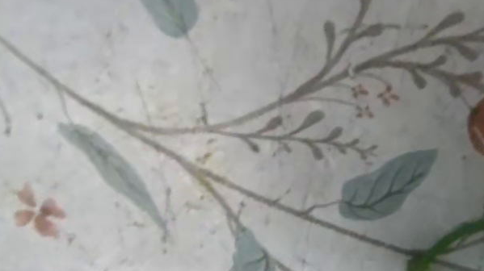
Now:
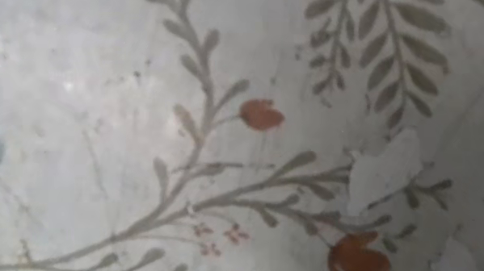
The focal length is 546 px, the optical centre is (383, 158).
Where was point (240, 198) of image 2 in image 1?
[395, 59]
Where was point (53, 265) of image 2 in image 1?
[226, 129]
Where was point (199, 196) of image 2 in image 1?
[360, 57]
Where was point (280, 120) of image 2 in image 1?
out of view
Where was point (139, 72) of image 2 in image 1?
out of view
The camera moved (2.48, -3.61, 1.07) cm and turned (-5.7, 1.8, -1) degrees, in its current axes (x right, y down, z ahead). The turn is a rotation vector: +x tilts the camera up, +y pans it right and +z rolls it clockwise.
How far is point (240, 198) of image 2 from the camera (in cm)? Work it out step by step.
In image 1: (395, 59)
Lens distortion: small, but non-square pixels can throw off triangulation
Depth ≈ 9.6 cm
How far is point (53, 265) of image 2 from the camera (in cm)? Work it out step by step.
In image 1: (226, 129)
Lens distortion: small, but non-square pixels can throw off triangulation
Depth ≈ 10.0 cm
